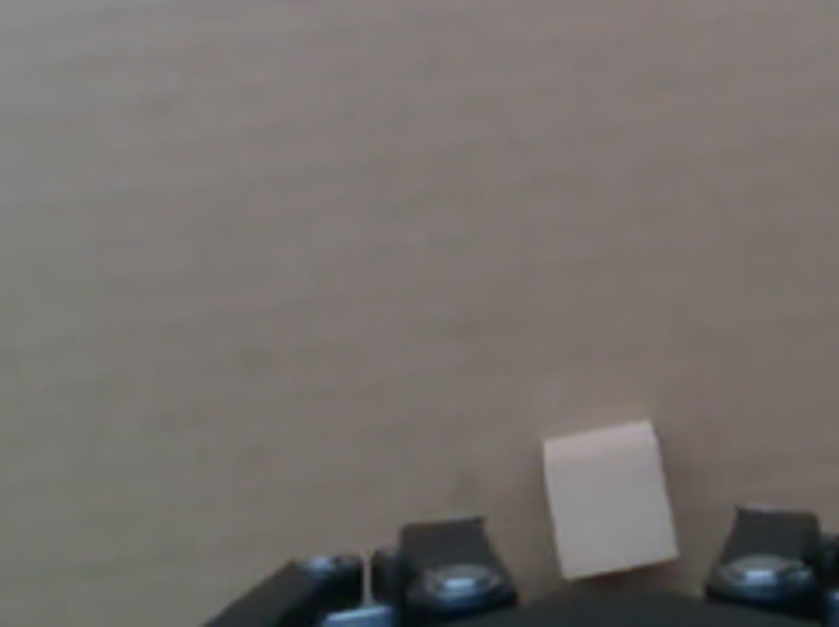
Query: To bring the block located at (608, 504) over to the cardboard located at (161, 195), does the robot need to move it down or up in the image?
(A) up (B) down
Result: A
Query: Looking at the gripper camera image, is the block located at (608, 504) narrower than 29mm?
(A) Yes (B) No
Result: A
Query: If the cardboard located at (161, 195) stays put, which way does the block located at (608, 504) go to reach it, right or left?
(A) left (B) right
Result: A
